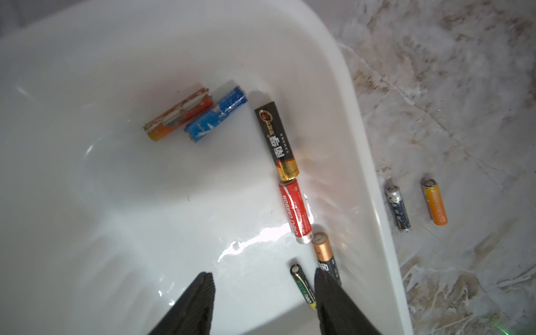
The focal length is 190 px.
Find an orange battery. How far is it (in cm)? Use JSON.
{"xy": [430, 187], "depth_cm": 16.3}
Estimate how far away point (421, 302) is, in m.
0.208
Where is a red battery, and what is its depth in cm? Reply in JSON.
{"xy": [291, 193], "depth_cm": 13.8}
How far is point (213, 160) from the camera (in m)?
0.131
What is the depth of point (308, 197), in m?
0.151
